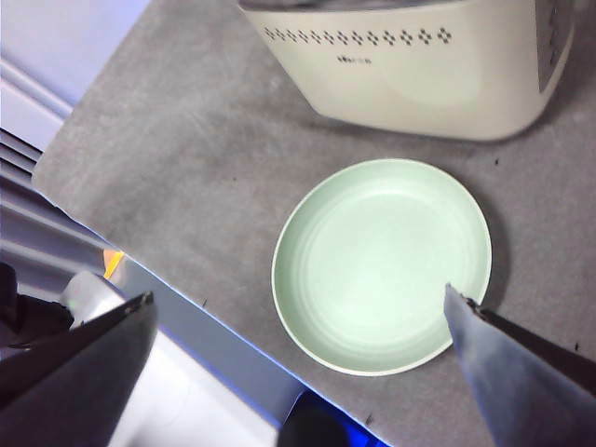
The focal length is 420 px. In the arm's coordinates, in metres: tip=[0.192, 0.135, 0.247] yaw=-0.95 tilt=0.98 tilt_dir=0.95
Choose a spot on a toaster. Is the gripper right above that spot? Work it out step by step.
Toaster: pixel (419, 65)
Going straight down, the gripper lands at: (438, 401)
Gap right in the picture ≈ 0.040 m (measured in the arm's xy plane; from this camera angle, the point appears left of the landing spot)
Gap up in the picture ≈ 0.214 m
Picture right, in the arm's axes = (cos(yaw), sin(yaw)) = (cos(-0.95), sin(-0.95)) = (0.582, -0.813)
Picture up, in the arm's axes = (-sin(yaw), cos(yaw)) = (0.813, 0.582)
Move = gap right · picture right + gap up · picture up = 0.040 · (0.582, -0.813) + 0.214 · (0.813, 0.582) = (0.197, 0.092) m
New position = tip + move = (0.192, 0.135) + (0.197, 0.092) = (0.389, 0.227) m
Length of the move = √(0.197² + 0.092²) = 0.217 m
Lined up (within 0.02 m)? 0.217 ≥ 0.02, so no
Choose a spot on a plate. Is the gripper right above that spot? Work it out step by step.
Plate: pixel (307, 209)
Going straight down, the gripper lands at: (438, 401)
Gap right in the picture ≈ -0.099 m
Gap up in the picture ≈ 0.184 m
Picture right, in the arm's axes = (cos(yaw), sin(yaw)) = (cos(-0.95), sin(-0.95)) = (0.582, -0.813)
Picture up, in the arm's axes = (-sin(yaw), cos(yaw)) = (0.813, 0.582)
Move = gap right · picture right + gap up · picture up = -0.099 · (0.582, -0.813) + 0.184 · (0.813, 0.582) = (0.092, 0.188) m
New position = tip + move = (0.192, 0.135) + (0.092, 0.188) = (0.284, 0.323) m
Length of the move = √(0.092² + 0.188²) = 0.209 m
Lined up (within 0.02 m)? 0.209 ≥ 0.02, so no
